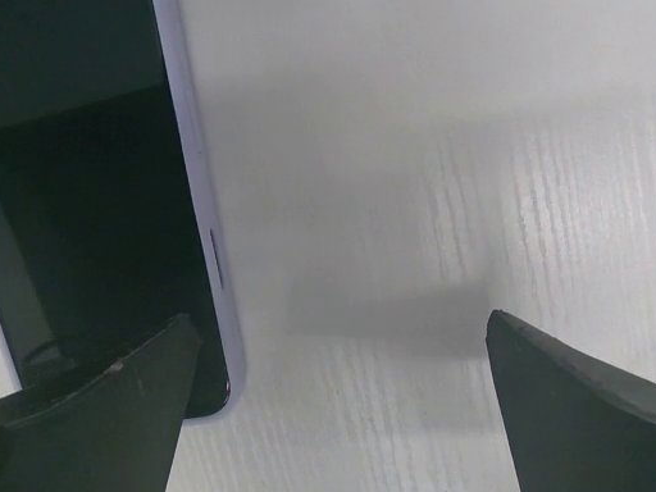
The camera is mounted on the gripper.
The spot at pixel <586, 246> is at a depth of 14.8 cm.
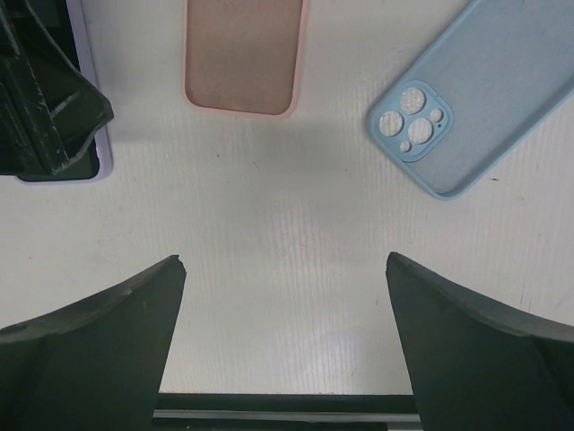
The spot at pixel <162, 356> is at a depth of 12.4 cm.
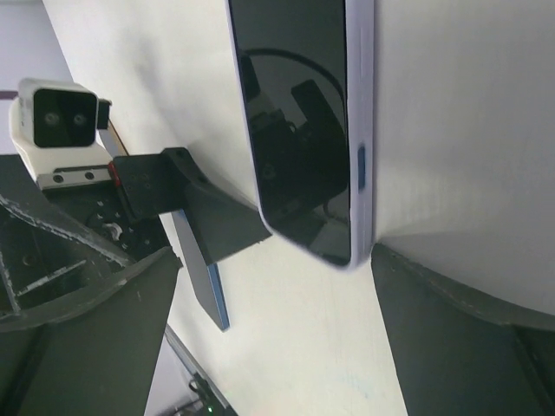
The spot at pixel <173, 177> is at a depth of 27.0 cm.
